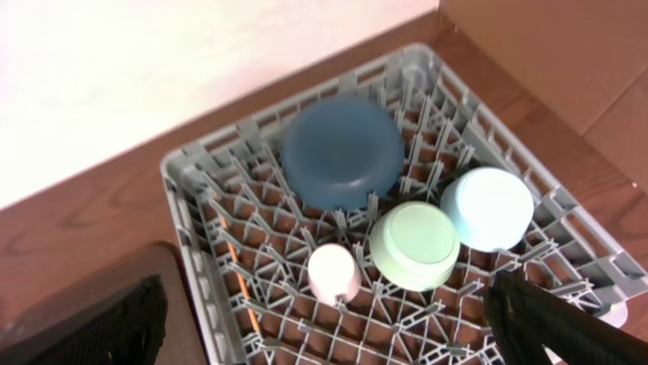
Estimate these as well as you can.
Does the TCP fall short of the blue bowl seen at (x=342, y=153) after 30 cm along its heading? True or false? True
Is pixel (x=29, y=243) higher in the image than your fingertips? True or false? True
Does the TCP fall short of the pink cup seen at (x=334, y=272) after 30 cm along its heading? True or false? False
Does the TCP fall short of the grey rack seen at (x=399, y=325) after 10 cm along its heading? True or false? True
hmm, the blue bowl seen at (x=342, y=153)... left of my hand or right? Right
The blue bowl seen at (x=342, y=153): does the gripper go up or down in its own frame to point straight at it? Down
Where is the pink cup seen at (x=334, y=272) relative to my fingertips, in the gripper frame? Right: 0.015 m, down: 0.197 m, forward: 0.248 m
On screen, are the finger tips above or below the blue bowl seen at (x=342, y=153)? Below
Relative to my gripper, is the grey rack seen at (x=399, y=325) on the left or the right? Right
